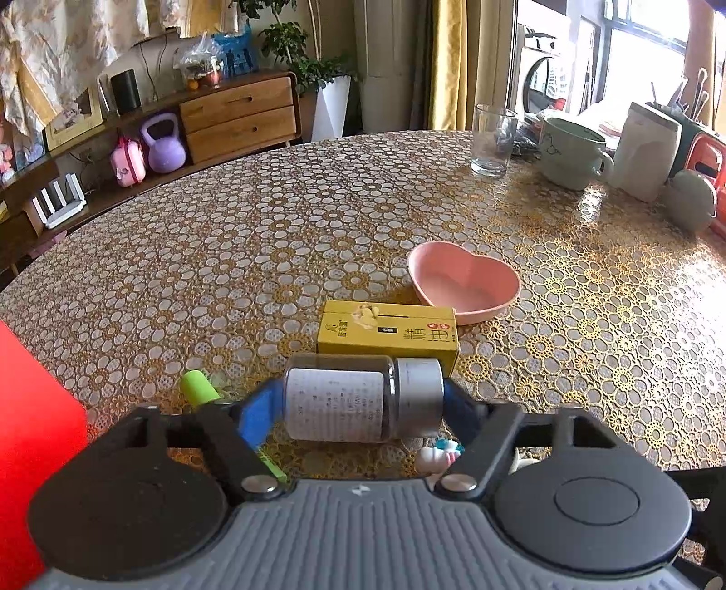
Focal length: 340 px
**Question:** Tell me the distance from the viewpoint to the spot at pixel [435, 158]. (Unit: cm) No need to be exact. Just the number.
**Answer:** 40

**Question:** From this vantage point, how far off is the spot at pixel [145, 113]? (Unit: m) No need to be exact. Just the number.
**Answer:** 1.05

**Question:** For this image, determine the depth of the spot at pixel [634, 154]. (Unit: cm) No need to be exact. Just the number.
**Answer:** 31

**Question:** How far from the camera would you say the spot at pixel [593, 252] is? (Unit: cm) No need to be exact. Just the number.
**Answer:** 26

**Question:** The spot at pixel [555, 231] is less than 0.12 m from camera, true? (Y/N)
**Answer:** N

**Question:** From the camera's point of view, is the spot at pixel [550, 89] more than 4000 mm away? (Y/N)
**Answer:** N

